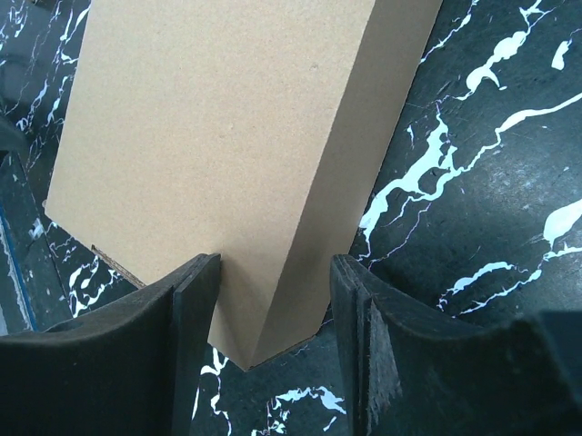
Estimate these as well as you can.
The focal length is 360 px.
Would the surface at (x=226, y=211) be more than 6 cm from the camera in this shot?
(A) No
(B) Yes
B

